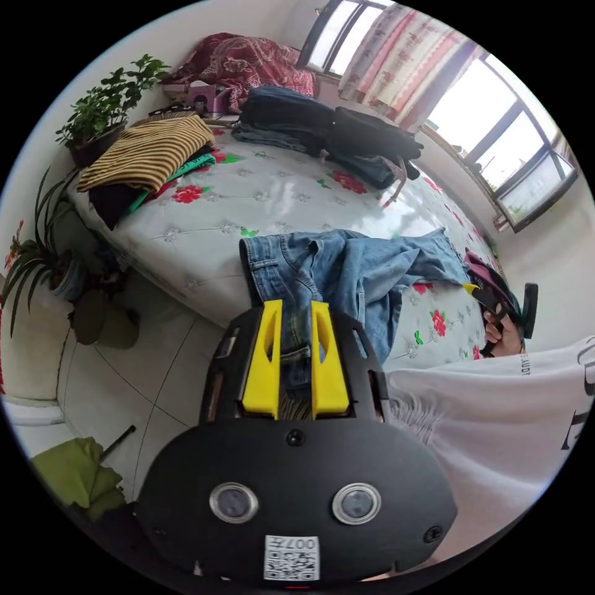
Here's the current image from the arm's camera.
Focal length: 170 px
Which has the larger depth value, the spot at column 193, row 204 or the spot at column 367, row 227?
Answer:
The spot at column 367, row 227.
How far into the scene is the spot at column 318, row 192, counting from the camera? Use mm.
Answer:
Around 504 mm.
The spot at column 335, row 214 closer than the spot at column 188, row 356? Write 1 for yes and 0 for no.
Answer:
1
Guess how far the spot at column 304, row 167 is from the lens. Use mm.
Answer:
Around 547 mm.
Given 400 mm, is the spot at column 413, row 210 nearer the camera than that? Write 1 for yes and 0 for no.
Answer:
0
